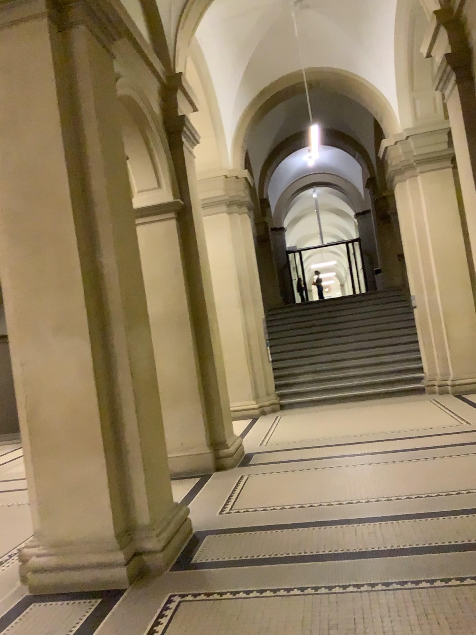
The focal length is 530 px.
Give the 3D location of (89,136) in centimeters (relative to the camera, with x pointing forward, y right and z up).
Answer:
(387, -108, 127)

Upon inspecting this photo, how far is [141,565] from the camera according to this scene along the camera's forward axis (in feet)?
11.3

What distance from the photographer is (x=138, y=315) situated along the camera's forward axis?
395 cm

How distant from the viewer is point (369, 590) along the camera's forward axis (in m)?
2.91

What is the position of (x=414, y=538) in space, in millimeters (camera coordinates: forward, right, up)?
(3484, 1167, -1499)

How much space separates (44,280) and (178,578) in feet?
7.12

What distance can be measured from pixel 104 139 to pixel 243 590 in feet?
10.6

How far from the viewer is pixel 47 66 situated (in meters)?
3.73

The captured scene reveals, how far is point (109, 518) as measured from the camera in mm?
3572

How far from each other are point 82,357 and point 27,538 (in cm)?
143

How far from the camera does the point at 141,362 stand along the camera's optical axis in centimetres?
386

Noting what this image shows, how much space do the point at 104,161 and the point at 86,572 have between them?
2880 mm

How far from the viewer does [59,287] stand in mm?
3672

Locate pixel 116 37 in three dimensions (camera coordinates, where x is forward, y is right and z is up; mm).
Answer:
(4426, -1007, 2287)

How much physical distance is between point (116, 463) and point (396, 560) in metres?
1.94

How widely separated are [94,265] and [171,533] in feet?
6.56

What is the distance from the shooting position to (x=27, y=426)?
3719 mm

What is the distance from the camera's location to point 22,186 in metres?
3.76
